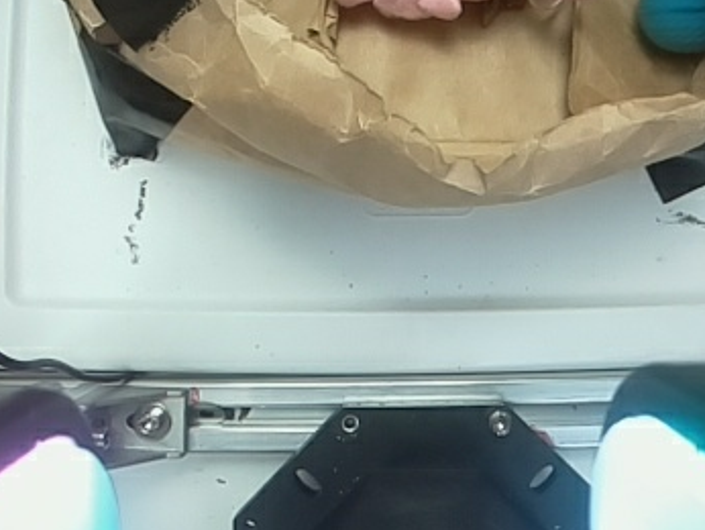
camera distance: point x=640, y=104 less than point x=253, y=170? True or false? -> True.
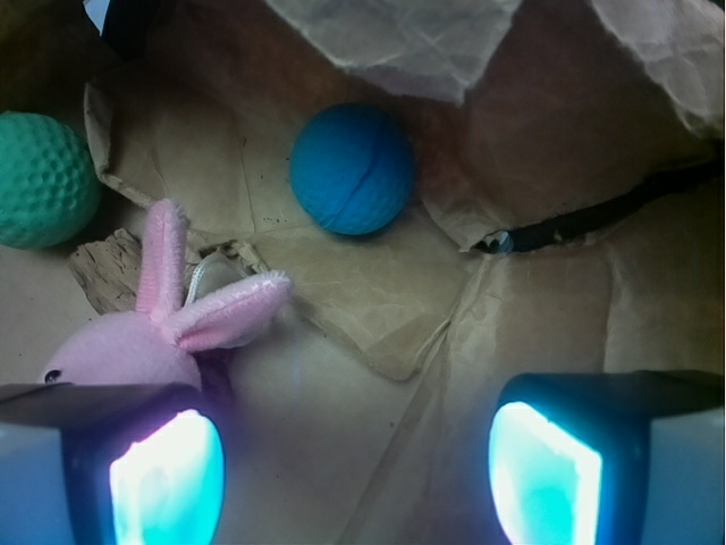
camera distance: the blue ball at pixel x=351, y=169 less than point x=250, y=150? True or false? -> True.
